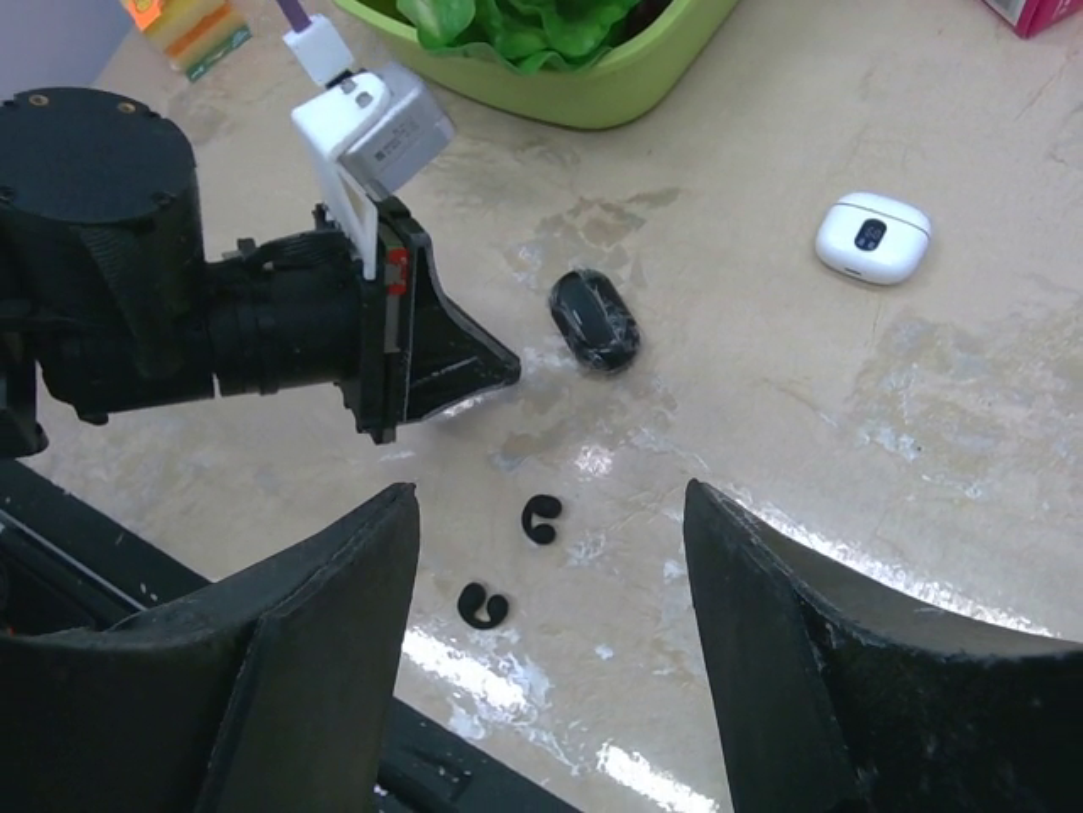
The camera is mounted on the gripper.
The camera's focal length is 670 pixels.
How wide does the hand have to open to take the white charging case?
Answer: 2.1 inches
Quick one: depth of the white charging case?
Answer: 13.5 inches
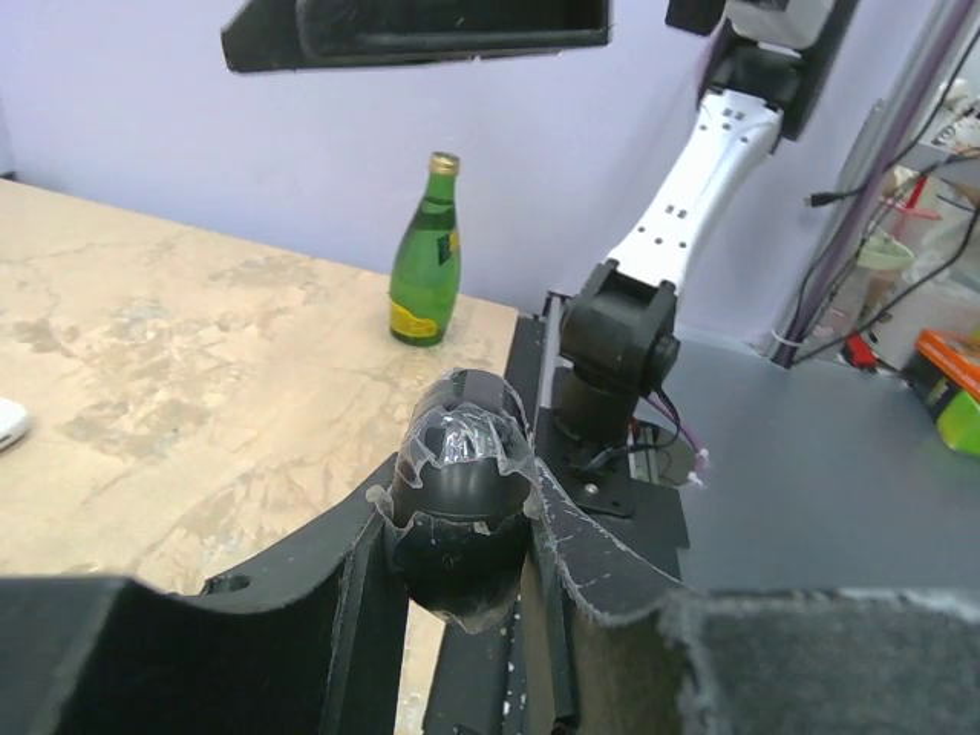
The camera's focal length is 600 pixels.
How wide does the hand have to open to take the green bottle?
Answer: 2.3 inches
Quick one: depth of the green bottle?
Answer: 22.7 inches
